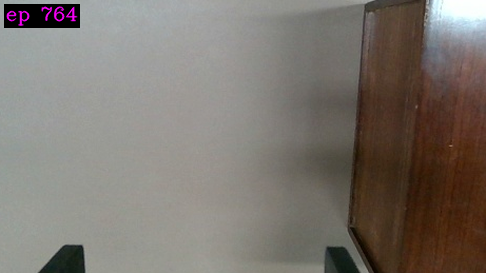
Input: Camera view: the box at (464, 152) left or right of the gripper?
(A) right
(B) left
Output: (A) right
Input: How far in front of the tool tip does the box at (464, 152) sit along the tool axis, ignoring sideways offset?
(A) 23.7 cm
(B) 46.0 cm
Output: (A) 23.7 cm
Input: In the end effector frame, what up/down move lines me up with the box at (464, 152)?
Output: Up: 0.4 cm.
